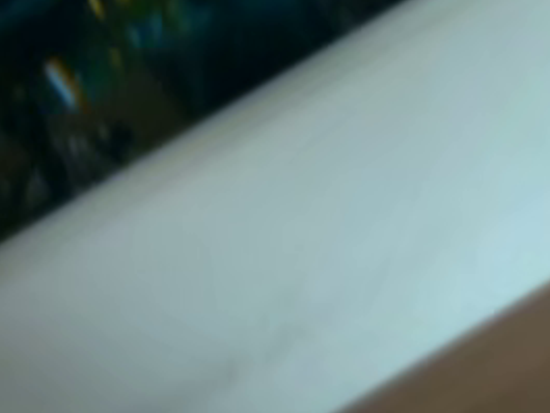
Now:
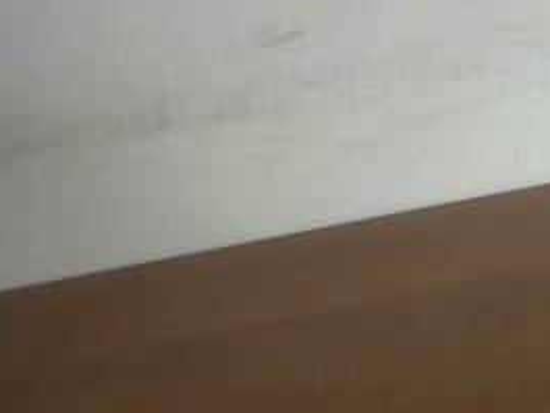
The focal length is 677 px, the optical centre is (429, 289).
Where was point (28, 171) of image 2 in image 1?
out of view
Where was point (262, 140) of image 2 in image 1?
[301, 356]
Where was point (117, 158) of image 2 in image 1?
[211, 403]
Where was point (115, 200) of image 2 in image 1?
out of view
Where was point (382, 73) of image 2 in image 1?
[364, 286]
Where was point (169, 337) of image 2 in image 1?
out of view
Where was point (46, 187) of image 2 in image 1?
out of view
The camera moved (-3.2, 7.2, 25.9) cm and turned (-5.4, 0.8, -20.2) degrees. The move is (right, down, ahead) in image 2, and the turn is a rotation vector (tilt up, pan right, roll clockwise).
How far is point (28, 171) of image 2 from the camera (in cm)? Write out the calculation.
Same point in image 1: out of view, so can't triangulate
Estimated depth: about 57.3 cm
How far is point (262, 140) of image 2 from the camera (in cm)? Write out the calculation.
Same point in image 1: (301, 356)
Lens distortion: small
With the camera's turn undone = (301, 356) rotated by (5.4, -0.8, 20.2) degrees = (287, 243)
Disparity in y = 243 - 140 = 103 px
Pixels from centre = 243 - 289 = -46 px
Depth = (focal length * move down - pixels from centre * move ahead) / disparity = (677 * 7.2 - (-46) * 25.9) / 103 = (4874.4 - (-1191.4)) / 103 = 6065.8 / 103 = 58.9 cm
